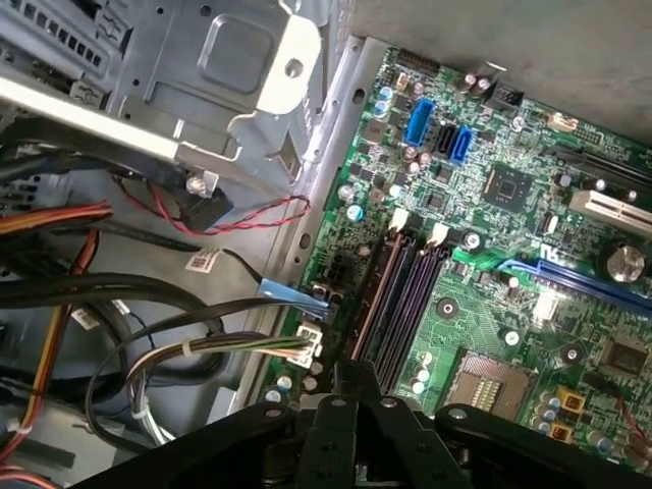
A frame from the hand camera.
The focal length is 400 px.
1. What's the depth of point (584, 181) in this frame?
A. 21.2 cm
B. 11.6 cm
A. 21.2 cm
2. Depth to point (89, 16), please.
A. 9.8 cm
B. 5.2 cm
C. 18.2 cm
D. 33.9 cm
C. 18.2 cm
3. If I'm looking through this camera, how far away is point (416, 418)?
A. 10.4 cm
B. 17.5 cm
A. 10.4 cm
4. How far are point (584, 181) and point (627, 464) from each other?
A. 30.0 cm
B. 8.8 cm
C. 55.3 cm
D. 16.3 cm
D. 16.3 cm
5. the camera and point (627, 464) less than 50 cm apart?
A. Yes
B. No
A. Yes
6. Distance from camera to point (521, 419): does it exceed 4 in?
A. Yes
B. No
A. Yes
